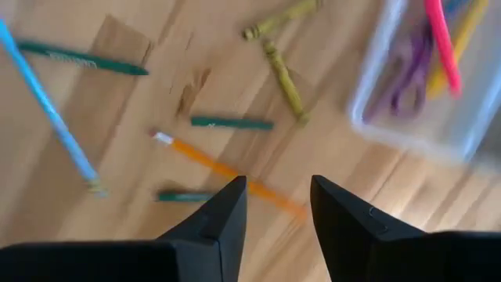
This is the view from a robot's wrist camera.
Lining up the fingers on the dark green crayon near (x=89, y=61) means moving them 14.1 centimeters to the left and 4.5 centimeters up.
The pink pen near (x=437, y=23) lies roughly 22.9 centimeters from the fingertips.
Straight-line range from the fingertips to the orange pencil near (x=258, y=189): 14.9 centimeters.
The forward offset of the dark green crayon near (x=89, y=61) from the gripper's fingertips along the tool axis is 11.1 centimeters.
